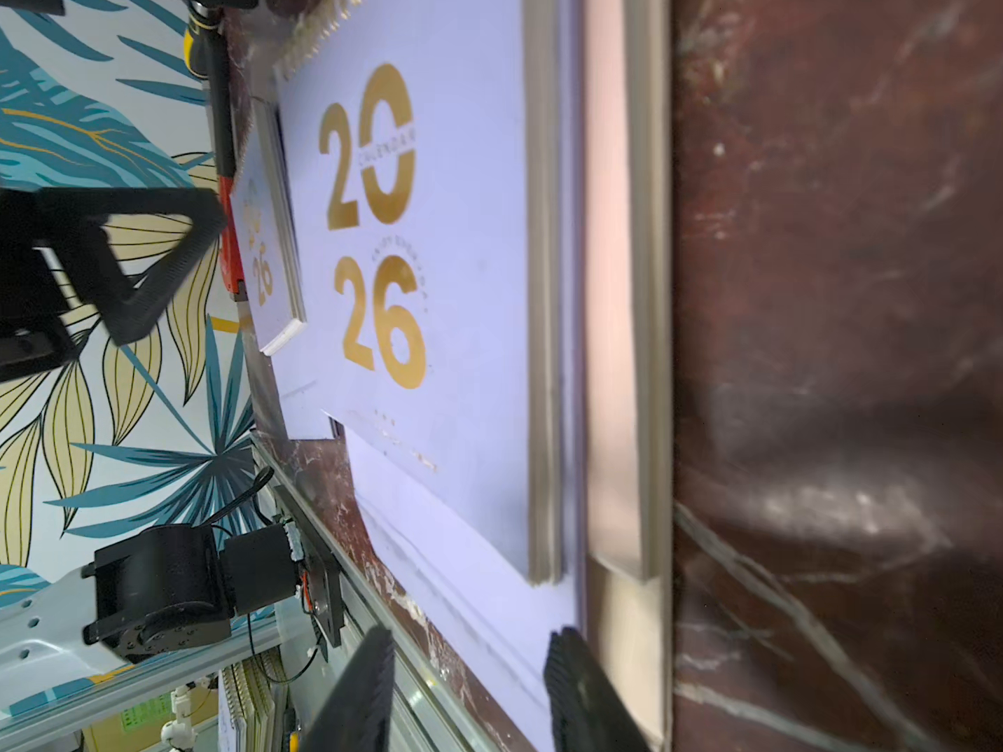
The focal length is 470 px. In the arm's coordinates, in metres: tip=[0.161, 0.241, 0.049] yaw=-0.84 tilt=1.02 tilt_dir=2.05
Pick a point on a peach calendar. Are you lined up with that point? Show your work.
Peach calendar: at (611, 404)
Spot straight below the gripper: (572, 600)
Error right in the image ≈ 0.006 m
Error up in the image ≈ 0.046 m
Image right, in the arm's axes = (cos(yaw), sin(yaw)) = (cos(-0.84), sin(-0.84)) = (0.667, -0.745)
Image up, in the arm's axes = (-sin(yaw), cos(yaw)) = (0.745, 0.667)
Move = error right × image right + error up × image up = 0.006 × (0.667, -0.745) + 0.046 × (0.745, 0.667) = (0.038, 0.026) m
New position = tip + move = (0.161, 0.241) + (0.038, 0.026) = (0.199, 0.267) m
Distance to move = √(0.038² + 0.026²) = 0.046 m
Lined up (within 0.02 m)? 0.046 ≥ 0.02, so no
